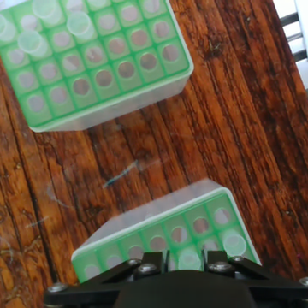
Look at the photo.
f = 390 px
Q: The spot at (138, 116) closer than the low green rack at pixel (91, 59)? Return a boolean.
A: False
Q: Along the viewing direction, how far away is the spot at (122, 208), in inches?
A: About 16.3 in.
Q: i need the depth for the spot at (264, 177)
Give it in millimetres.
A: Maybe 405 mm.
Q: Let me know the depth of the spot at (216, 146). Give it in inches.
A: That's 16.0 in.
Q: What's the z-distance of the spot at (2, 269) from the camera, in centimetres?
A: 42.3 cm.
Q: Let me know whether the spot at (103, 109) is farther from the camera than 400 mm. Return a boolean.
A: False
